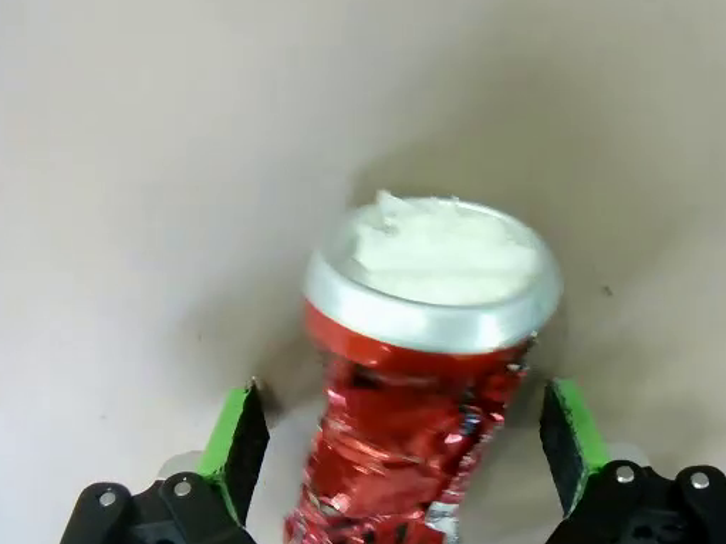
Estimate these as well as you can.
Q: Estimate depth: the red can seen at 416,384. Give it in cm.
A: about 10.7 cm
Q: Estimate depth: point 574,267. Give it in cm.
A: about 13.1 cm
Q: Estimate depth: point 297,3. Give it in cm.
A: about 10.9 cm
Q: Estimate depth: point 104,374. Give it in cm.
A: about 16.6 cm
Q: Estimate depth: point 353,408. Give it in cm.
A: about 11.2 cm
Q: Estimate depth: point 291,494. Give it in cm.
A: about 18.2 cm
